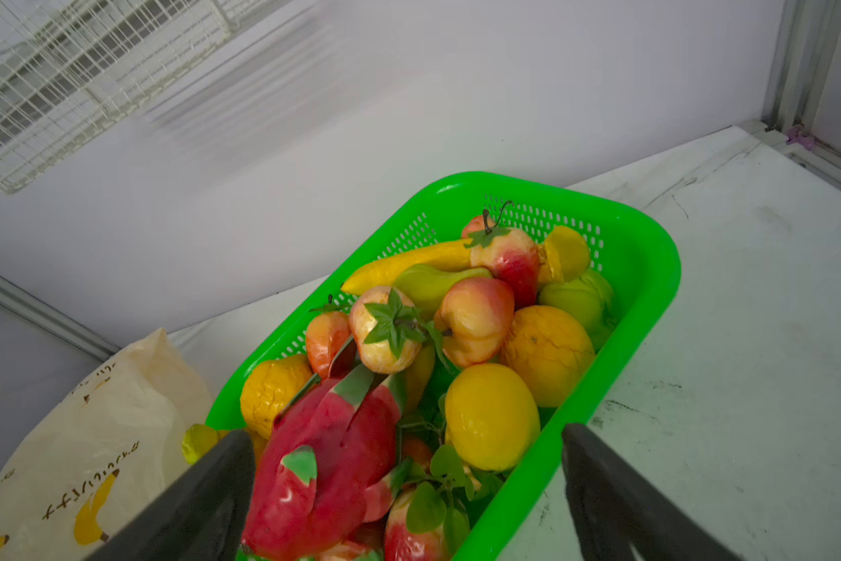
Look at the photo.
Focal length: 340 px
Query: If the gripper needs to reach the yellow round fruit @ column 490, row 408, does it go right or left from the camera's viewpoint?
A) right B) left
Result: A
Query: Moving the plastic bag @ column 97, row 458 which way, right or left, would make it less off-centre in the picture?
A) left B) right
Result: B
Query: Is it wrong to say the pink dragon fruit @ column 329, row 480 isn't to the left of the yellow round fruit @ column 490, row 408?
A) no B) yes
Result: B
